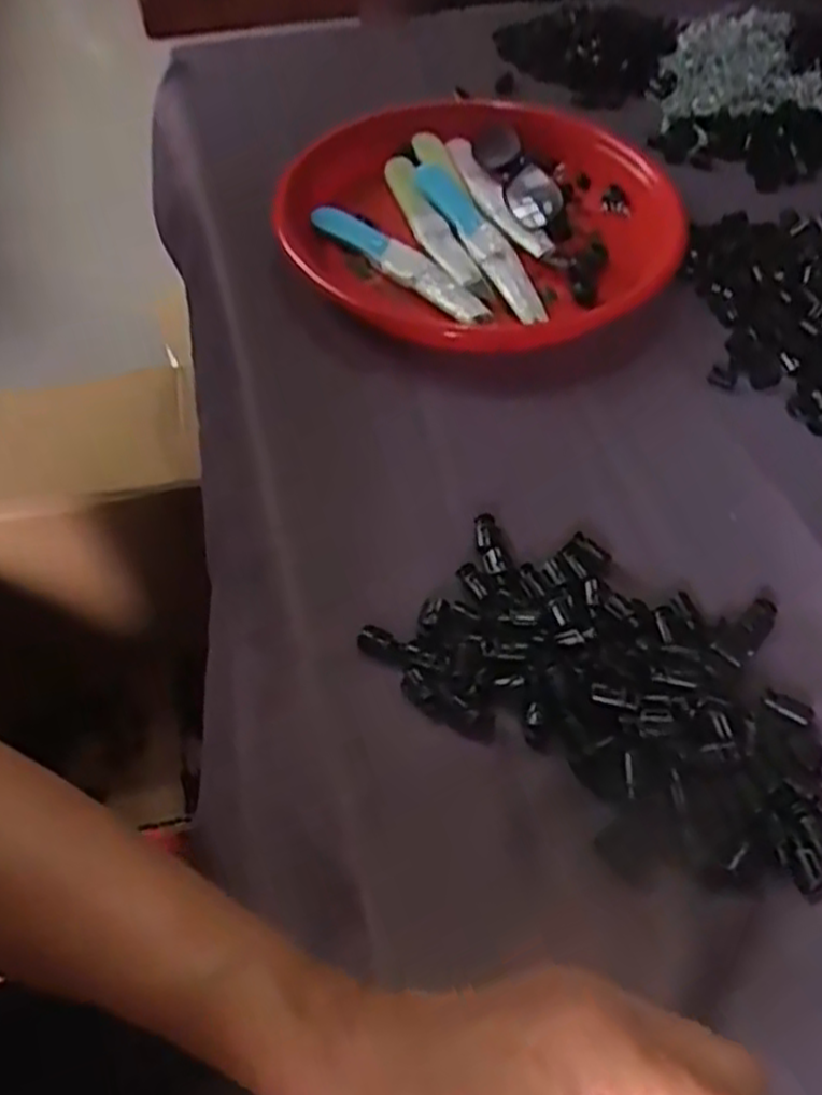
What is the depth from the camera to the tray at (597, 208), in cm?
53.7
